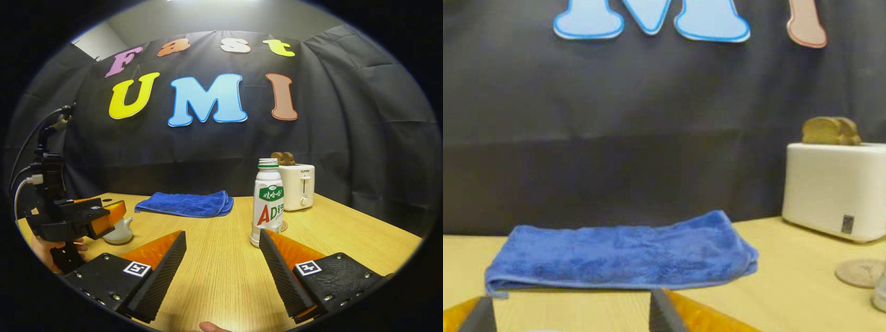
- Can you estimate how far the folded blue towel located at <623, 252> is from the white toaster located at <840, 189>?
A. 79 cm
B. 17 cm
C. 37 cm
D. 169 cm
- C
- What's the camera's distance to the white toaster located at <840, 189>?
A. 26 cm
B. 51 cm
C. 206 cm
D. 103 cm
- B
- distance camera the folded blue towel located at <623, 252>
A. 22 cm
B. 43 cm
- B
